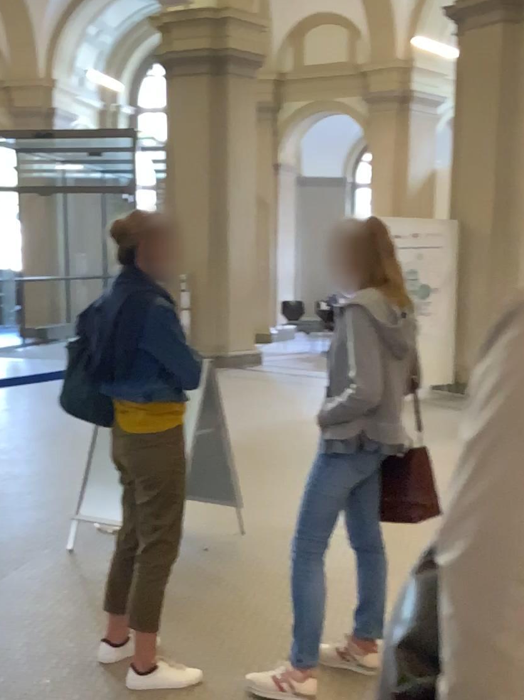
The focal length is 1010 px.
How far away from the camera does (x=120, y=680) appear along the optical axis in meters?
3.50

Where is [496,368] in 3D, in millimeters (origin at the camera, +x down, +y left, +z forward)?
(24, -294, 1265)

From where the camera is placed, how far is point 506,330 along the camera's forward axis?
4.19 feet

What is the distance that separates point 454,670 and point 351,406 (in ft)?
7.19

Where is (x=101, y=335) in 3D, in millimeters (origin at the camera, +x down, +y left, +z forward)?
(-47, 541, 3407)

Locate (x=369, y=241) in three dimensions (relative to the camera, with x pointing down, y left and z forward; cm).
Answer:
(-36, -36, 337)

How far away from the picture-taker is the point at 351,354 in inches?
130

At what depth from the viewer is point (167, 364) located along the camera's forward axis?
134 inches

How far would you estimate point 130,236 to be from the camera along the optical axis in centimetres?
341

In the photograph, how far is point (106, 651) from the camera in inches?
147

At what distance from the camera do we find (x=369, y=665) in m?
3.61

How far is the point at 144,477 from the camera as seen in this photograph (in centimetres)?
345

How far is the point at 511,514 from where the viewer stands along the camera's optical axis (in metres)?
1.16
